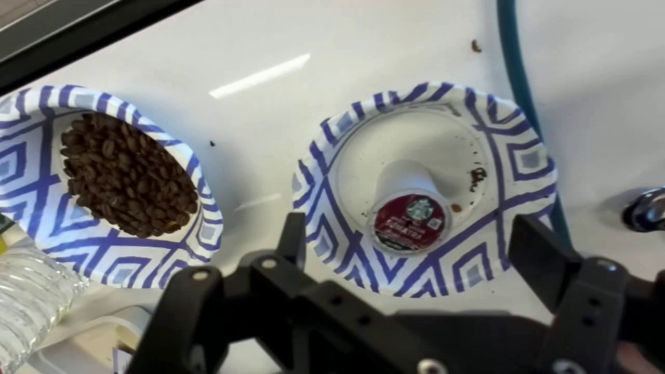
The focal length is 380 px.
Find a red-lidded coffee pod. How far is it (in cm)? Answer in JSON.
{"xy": [409, 222], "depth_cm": 21.7}
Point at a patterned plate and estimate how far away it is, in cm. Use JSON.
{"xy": [442, 125], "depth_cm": 23.2}
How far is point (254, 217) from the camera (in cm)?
28.5
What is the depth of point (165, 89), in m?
0.24
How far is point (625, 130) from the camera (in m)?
0.23
